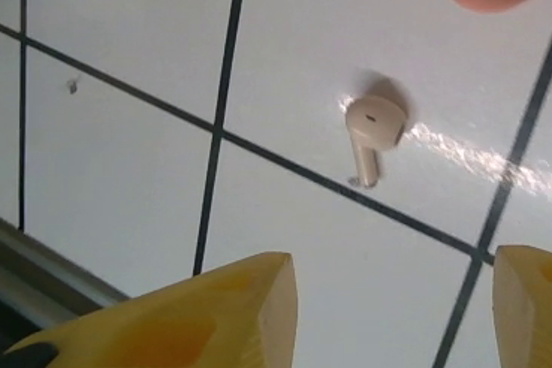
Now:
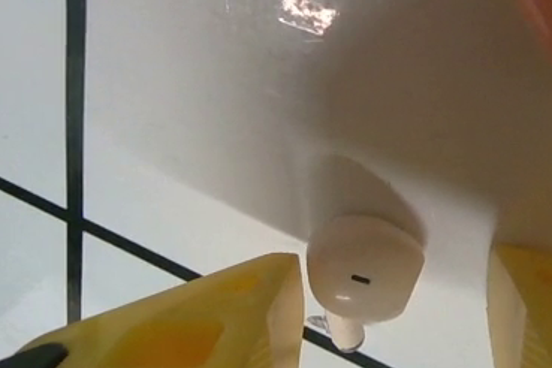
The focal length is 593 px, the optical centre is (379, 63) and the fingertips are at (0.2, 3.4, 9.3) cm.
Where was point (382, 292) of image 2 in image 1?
[383, 130]
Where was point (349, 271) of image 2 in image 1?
[364, 112]
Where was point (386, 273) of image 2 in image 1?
[384, 116]
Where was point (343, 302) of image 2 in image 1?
[363, 137]
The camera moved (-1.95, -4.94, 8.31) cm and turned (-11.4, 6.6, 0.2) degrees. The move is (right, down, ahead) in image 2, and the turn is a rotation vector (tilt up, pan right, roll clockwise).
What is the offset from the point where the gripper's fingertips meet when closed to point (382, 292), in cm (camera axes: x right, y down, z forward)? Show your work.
Match in image 1: (383, 130)
Lens distortion: small
Without the rotation = (383, 130) rotated by (11.4, -6.6, -0.2) degrees = (314, 12)
Parallax in y = 12 - 292 = -280 px
Pixels from centre = 12 - 63 = -51 px
Depth = (focal length × move down - pixels from centre × move ahead) / parallax = (593 × (-4.94) - (-51) × 8.31) / (-280) = (-2929.42 - (-423.81)) / (-280) = -2505.61 / (-280) = 8.9 cm
Right of the camera = (x - centre x) × depth / focal length = (382 - 379) × 8.9 / 593 = 0.0 cm
Down from the camera = (y - centre y) × depth / focal length = (292 - 63) × 8.9 / 593 = 3.4 cm
From the fingertips = (right, down, depth) - fingertips = (0.0, 3.4, 8.9) - (0.2, 3.4, 9.3) = (-0.2, 0.0, -0.4) cm
If I closed now, would that point be between the fingertips? yes
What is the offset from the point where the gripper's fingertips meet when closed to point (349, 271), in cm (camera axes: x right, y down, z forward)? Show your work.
Match in image 1: (364, 112)
Lens distortion: small
Without the rotation = (364, 112) rotated by (11.4, -6.6, -0.2) degrees = (295, -6)
Parallax in y = -6 - 271 = -277 px
Pixels from centre = -6 - 63 = -69 px
Depth = (focal length × move down - pixels from centre × move ahead) / parallax = (593 × (-4.94) - (-69) × 8.31) / (-277) = (-2929.42 - (-573.39)) / (-277) = -2356.03 / (-277) = 8.5 cm
Right of the camera = (x - centre x) × depth / focal length = (349 - 379) × 8.5 / 593 = -0.4 cm
Down from the camera = (y - centre y) × depth / focal length = (271 - 63) × 8.5 / 593 = 3.0 cm
From the fingertips = (right, down, depth) - fingertips = (-0.4, 3.0, 8.5) - (0.2, 3.4, 9.3) = (-0.6, -0.4, -0.8) cm
If I closed now, would that point be between the fingertips? yes
